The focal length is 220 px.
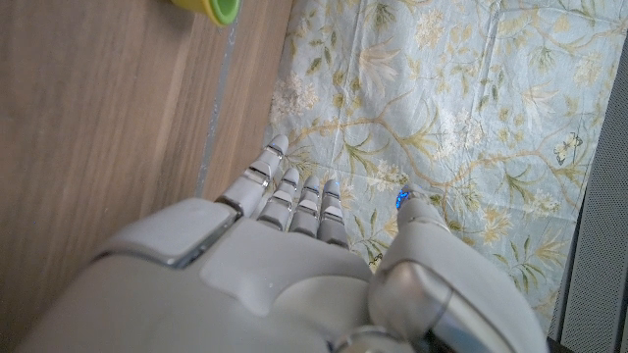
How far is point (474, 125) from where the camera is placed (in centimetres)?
54.8

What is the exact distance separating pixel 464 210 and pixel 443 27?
414mm

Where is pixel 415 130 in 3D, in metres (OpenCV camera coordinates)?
(0.236, -0.120, 0.529)

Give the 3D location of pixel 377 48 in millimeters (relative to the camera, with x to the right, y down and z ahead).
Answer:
(137, -292, 508)

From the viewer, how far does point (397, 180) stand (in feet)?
1.795

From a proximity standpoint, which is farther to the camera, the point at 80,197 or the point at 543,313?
the point at 543,313

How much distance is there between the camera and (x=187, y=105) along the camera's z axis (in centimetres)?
20.8

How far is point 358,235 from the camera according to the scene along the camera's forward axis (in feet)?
1.810

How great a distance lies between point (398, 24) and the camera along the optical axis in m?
0.500

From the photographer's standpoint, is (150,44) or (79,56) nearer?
(79,56)

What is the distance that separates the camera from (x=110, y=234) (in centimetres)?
15.0

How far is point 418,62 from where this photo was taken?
51.5 cm

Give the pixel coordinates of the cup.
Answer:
(211, 9)

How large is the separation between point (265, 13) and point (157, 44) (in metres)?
0.268

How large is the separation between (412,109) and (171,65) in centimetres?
49.5

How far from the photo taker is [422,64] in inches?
20.36

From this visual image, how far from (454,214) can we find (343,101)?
38.4cm

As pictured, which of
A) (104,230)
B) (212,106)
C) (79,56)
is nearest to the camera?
(79,56)
